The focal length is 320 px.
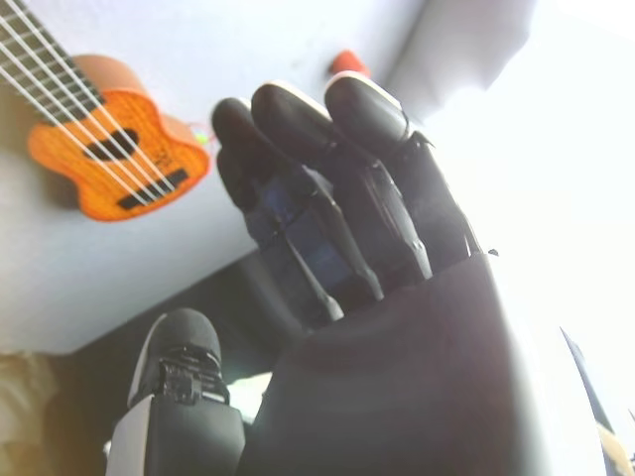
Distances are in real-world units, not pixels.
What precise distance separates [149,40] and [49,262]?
0.257 meters

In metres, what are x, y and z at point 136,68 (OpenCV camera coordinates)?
(-0.137, -0.123, 0.219)

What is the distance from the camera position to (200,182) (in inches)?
14.70

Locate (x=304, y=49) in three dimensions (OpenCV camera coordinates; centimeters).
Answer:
(-3.0, -18.7, 30.3)

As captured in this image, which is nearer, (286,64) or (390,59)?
(286,64)

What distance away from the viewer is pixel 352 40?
1.095 ft

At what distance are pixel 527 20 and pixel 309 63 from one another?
0.712ft

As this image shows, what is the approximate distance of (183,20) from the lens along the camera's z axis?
211 millimetres

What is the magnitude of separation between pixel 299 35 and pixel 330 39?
1.66 inches

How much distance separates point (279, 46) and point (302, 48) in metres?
0.028

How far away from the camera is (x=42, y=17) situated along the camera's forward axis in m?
0.163

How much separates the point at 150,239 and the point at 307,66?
0.915ft

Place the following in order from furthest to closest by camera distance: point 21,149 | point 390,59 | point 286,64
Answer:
point 390,59 > point 286,64 > point 21,149

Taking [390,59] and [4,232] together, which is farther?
[390,59]

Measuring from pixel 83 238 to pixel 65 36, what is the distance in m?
0.217

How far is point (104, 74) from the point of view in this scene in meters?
0.187

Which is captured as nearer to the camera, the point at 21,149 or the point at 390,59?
the point at 21,149

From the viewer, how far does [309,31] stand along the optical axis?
287mm

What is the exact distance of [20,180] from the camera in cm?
23.5

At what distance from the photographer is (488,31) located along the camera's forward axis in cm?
33.6

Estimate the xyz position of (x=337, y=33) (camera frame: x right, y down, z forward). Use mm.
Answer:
(2, -208, 311)

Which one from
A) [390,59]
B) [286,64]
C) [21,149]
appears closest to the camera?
[21,149]

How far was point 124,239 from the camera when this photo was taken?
0.371 meters
